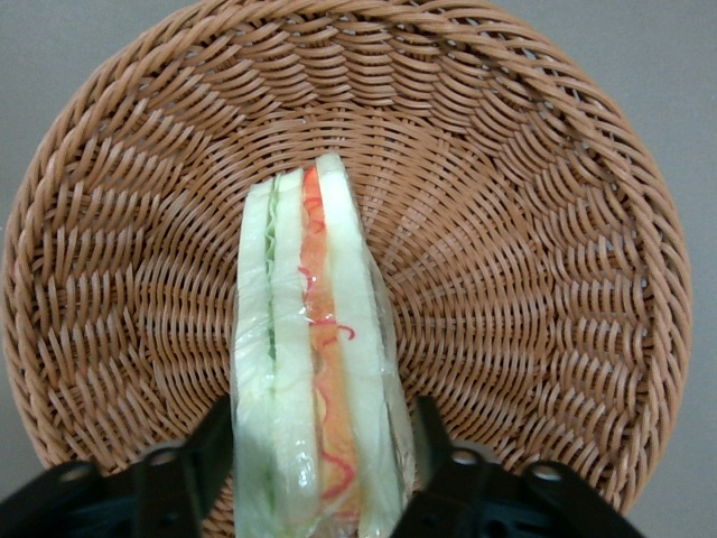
the basket near (527, 257) distance along gripper axis	6 centimetres.
the basket near (527, 257) sideways correction	Right: 9 centimetres.
sideways and up-down end effector shift to the sandwich near (319, 360)	Left: 0 centimetres, then up: 3 centimetres.
